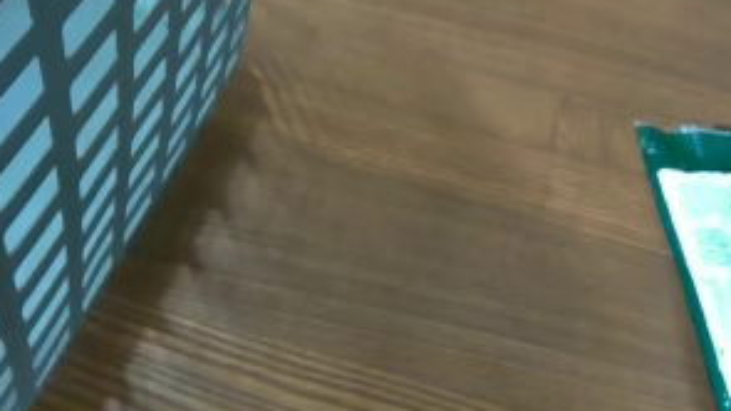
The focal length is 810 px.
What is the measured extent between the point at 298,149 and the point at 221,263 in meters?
0.086

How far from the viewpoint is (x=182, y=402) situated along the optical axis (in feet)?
1.221

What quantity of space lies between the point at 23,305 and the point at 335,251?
0.569 feet

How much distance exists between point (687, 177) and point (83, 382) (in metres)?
0.362

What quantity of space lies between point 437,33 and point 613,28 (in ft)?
0.440

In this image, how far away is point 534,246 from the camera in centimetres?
45.1

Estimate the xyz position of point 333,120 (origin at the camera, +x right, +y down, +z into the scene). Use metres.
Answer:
(-0.019, -0.051, 0.479)

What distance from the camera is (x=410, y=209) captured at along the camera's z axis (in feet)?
1.486

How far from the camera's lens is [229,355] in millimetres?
389

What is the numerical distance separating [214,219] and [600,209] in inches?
8.79

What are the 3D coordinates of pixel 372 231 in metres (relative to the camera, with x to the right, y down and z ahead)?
(0.004, 0.014, 0.440)

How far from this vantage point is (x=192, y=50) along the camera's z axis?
33.2 centimetres

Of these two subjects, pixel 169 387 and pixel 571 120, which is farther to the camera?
pixel 571 120

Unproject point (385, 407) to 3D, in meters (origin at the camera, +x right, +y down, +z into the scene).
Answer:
(0.010, 0.096, 0.385)

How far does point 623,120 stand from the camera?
51.9 centimetres

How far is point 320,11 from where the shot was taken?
53.1 centimetres

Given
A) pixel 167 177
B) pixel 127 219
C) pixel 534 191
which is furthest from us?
pixel 534 191

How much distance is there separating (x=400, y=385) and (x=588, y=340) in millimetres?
106

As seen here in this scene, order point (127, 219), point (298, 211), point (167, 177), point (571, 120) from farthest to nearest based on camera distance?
point (571, 120), point (298, 211), point (167, 177), point (127, 219)

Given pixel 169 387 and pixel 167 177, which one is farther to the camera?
pixel 167 177

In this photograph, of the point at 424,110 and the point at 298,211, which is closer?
the point at 298,211

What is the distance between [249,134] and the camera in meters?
0.464

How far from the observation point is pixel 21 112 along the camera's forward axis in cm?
20.6
